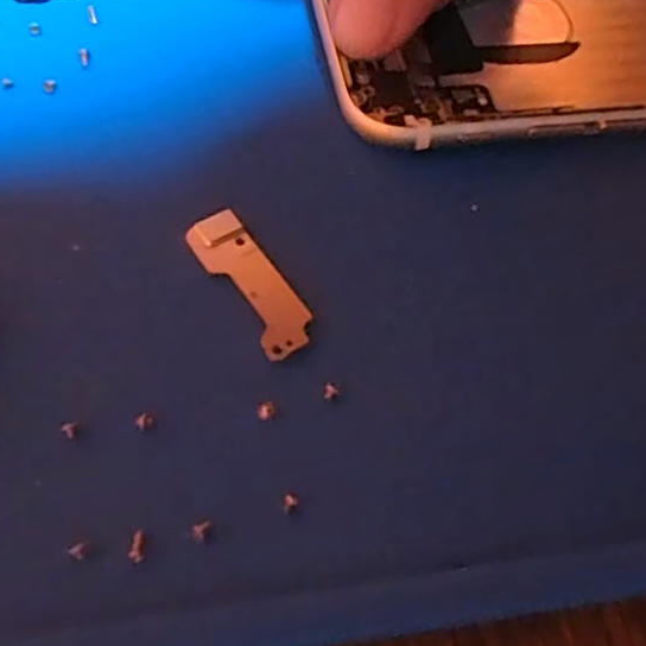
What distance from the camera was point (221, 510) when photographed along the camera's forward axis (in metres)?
0.087

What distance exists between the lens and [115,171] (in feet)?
0.375

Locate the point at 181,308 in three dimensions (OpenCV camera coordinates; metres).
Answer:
(-0.020, -0.002, 0.101)

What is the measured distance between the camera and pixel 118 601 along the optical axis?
0.080m

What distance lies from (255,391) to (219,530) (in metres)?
0.018

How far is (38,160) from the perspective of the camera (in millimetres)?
114

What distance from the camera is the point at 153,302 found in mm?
101

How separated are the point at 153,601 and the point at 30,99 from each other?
0.085 m

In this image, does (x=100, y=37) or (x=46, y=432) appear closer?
(x=46, y=432)

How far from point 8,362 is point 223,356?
2.7cm

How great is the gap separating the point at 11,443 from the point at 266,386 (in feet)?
0.104

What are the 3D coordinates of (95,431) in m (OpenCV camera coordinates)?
(-0.028, 0.013, 0.091)

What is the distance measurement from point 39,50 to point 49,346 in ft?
0.201

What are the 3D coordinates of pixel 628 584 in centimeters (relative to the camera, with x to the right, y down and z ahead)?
(3.5, 3.0, 8.5)

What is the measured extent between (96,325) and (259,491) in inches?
1.25

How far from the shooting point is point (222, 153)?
11.7 cm

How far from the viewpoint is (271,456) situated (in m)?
0.090

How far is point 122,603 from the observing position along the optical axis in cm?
8.0

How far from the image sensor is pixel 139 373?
95 mm
